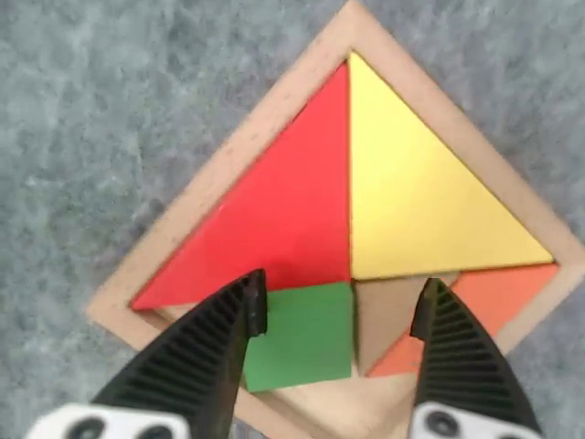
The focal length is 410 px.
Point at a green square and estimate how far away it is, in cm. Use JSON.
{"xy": [306, 334], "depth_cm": 13.6}
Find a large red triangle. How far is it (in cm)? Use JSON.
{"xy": [283, 209], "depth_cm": 13.2}
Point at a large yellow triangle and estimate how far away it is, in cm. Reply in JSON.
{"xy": [411, 200], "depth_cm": 13.5}
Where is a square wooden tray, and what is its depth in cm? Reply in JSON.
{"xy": [265, 119], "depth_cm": 12.6}
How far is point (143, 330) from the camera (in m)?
0.136
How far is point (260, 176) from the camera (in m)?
0.129
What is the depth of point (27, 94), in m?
0.125
